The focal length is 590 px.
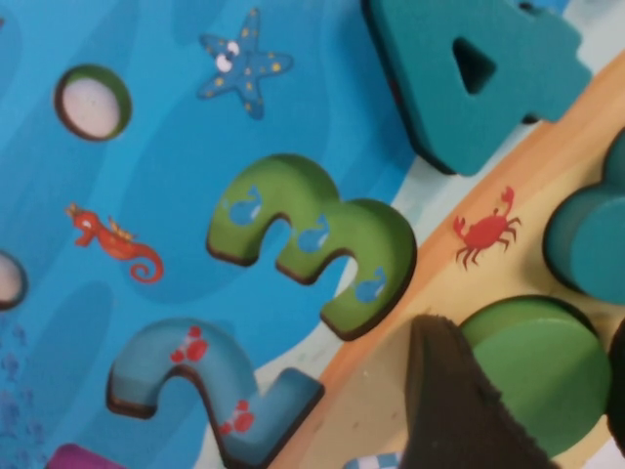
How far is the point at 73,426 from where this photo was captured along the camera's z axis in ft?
0.414

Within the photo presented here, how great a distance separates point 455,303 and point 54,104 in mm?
85

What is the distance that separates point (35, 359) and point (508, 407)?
0.316 ft

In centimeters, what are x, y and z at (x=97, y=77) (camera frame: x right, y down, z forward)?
(-3.8, -2.8, 10.4)

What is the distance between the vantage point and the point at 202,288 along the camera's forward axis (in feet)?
0.387

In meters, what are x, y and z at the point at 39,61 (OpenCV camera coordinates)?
(-0.047, -0.031, 0.103)

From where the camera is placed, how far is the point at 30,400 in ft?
0.405

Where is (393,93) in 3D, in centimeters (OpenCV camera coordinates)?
(1.4, -2.6, 10.7)

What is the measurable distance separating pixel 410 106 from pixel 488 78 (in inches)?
0.53

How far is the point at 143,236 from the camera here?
0.114 metres

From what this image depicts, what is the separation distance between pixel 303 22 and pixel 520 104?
4.0 cm

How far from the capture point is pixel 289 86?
106mm

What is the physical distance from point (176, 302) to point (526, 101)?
0.075m

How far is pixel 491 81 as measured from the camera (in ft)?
0.329

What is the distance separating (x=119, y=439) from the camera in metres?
0.128

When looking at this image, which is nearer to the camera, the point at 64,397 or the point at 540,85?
the point at 540,85

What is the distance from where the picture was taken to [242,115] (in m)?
0.107

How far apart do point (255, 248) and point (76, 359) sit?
0.043 metres

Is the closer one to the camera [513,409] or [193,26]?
[193,26]

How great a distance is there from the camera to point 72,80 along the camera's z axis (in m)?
0.104
